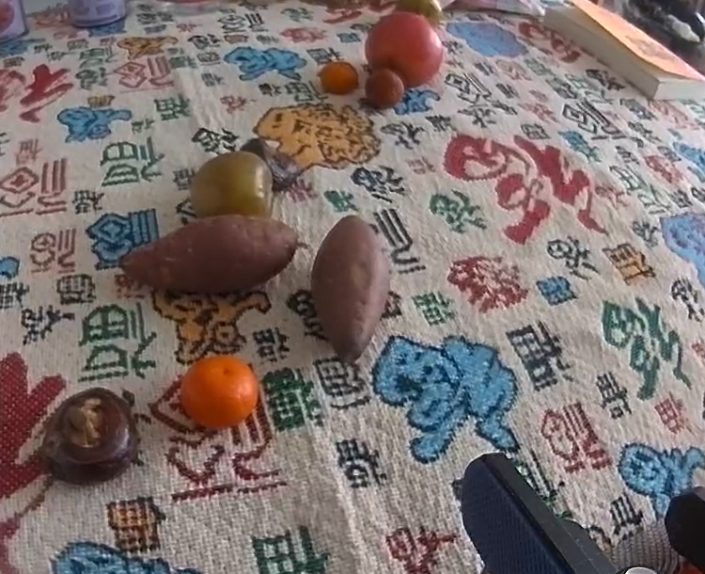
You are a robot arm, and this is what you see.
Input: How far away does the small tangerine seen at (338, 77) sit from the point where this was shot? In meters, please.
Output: Roughly 0.459 meters from the viewpoint.
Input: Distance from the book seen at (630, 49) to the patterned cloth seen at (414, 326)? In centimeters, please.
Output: 49.8 centimeters
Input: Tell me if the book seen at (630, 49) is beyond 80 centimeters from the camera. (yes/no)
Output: no
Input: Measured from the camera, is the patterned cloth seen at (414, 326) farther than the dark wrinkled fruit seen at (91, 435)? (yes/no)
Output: yes
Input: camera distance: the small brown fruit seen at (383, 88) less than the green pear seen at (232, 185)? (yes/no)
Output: no
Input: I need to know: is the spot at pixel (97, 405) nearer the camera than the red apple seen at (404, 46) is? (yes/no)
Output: yes
